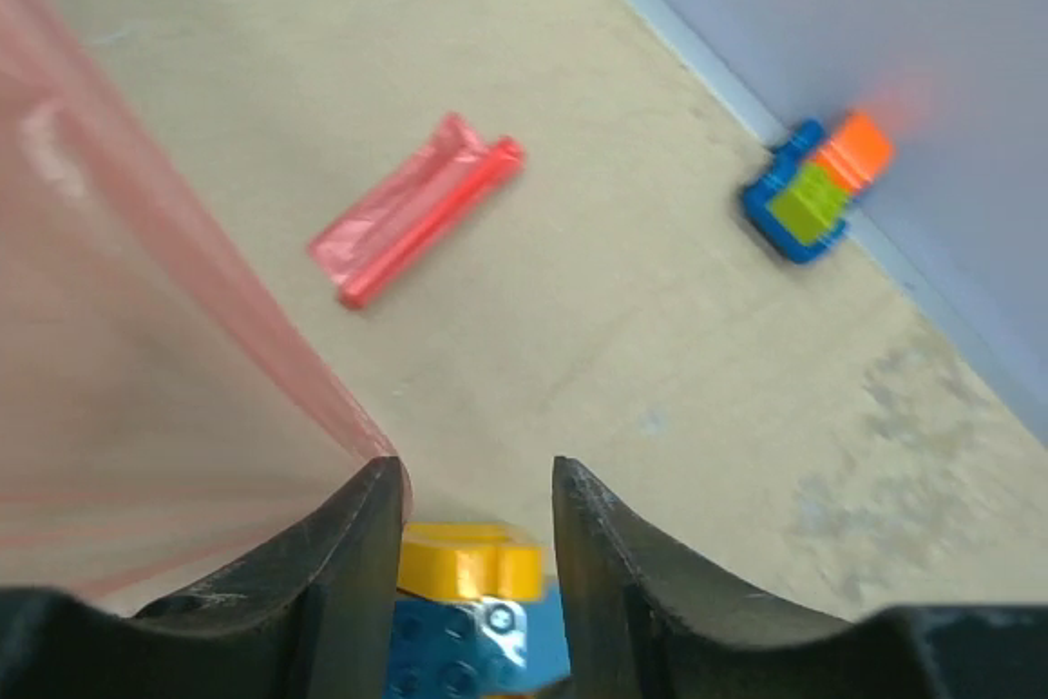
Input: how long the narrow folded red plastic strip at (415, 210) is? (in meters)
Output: 0.11 m
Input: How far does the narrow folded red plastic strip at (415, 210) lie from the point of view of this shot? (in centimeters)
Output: 37 cm
